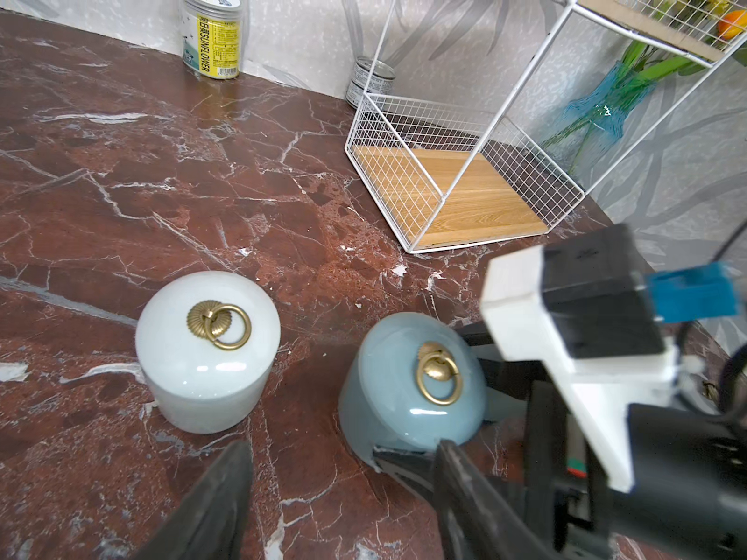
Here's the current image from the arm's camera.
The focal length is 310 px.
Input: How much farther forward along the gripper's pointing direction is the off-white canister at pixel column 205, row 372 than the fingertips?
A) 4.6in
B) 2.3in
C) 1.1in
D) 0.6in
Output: B) 2.3in
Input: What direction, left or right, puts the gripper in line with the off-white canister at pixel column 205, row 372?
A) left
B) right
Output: A) left
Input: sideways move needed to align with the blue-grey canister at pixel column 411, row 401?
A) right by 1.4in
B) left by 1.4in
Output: A) right by 1.4in
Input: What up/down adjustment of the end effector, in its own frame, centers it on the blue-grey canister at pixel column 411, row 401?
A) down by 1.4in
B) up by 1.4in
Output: A) down by 1.4in
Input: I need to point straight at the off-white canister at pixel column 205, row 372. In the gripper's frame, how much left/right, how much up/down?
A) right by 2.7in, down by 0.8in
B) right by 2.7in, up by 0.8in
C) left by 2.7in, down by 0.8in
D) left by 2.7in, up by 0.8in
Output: C) left by 2.7in, down by 0.8in
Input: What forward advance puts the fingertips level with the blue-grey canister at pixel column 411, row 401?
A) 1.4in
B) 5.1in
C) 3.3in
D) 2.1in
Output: D) 2.1in
